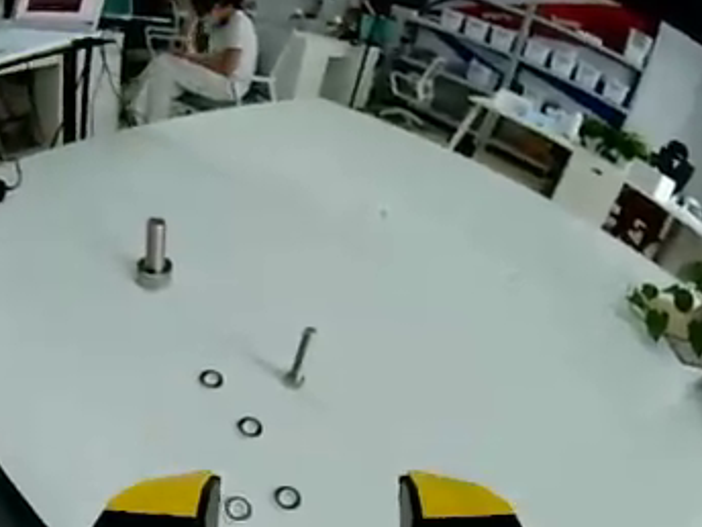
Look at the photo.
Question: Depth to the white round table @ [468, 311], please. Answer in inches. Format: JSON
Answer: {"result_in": 20}

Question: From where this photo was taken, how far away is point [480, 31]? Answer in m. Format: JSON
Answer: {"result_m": 4.66}

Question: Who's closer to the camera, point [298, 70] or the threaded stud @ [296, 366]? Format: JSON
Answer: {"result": "threaded stud @ [296, 366]"}

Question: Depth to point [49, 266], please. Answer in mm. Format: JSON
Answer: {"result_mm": 356}

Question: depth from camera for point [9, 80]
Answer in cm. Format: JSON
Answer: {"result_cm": 155}

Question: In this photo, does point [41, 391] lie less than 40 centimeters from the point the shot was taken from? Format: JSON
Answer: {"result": true}

